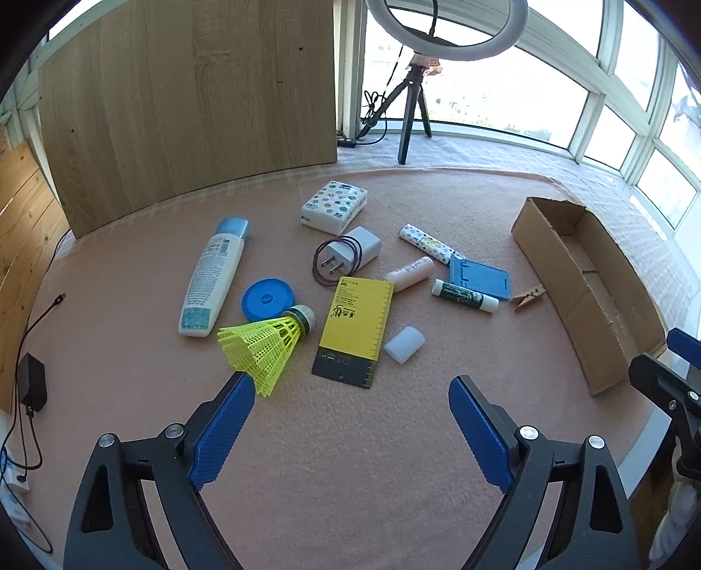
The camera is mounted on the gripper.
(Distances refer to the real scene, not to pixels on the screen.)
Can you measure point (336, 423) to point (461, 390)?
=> The distance from point (336, 423) to point (461, 390) is 12.6 centimeters.
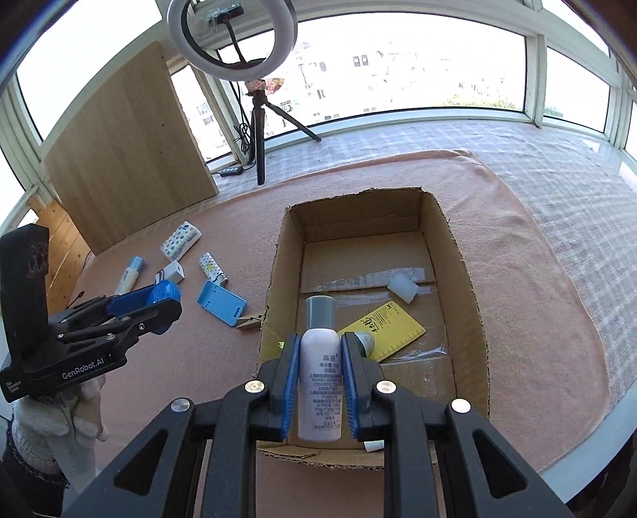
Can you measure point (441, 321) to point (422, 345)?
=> The distance from point (441, 321) to point (422, 345) is 3.2 centimeters.
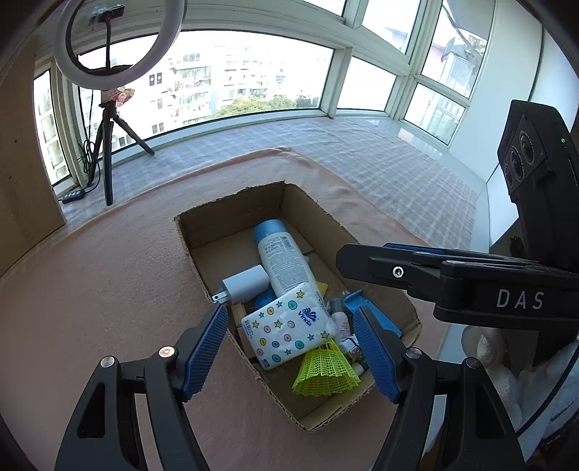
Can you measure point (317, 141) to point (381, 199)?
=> The distance from point (317, 141) to point (381, 199) is 28.0 centimeters.
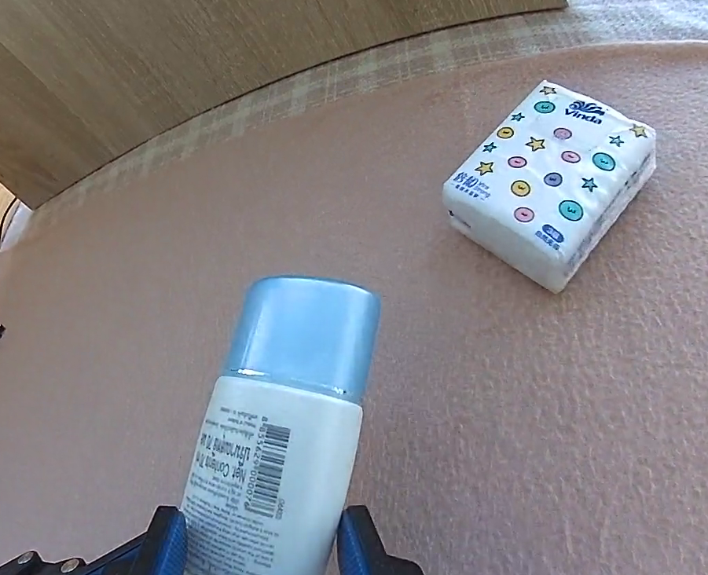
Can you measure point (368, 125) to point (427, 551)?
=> The distance from point (368, 125) to point (427, 551) is 20.6 centimeters.
